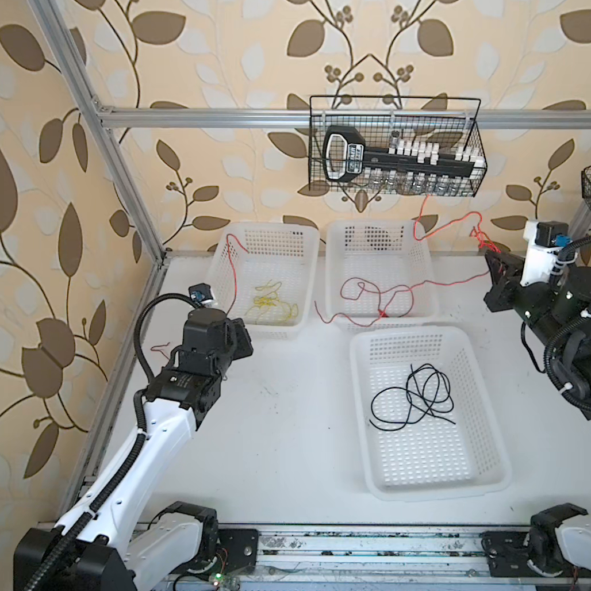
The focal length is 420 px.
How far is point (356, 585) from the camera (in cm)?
72.5
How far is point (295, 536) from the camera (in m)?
0.779
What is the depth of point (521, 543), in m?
0.756
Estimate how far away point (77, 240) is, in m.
0.912
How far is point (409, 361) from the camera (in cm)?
98.0
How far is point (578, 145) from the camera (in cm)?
99.4
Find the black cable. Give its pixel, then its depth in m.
(425, 393), 0.930 m
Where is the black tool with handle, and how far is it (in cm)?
(346, 157), 85.3 cm
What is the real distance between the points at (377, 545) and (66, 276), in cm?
80.0
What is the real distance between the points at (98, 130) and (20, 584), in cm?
87.4
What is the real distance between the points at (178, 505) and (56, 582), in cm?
27.0
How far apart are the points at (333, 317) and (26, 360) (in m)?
0.568
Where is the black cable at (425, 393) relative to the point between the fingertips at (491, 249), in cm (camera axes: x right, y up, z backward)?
-5.3, -28.8, -24.5
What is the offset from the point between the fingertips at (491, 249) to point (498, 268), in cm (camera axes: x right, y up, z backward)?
0.5, -3.1, 1.5
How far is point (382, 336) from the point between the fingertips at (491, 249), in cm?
32.9
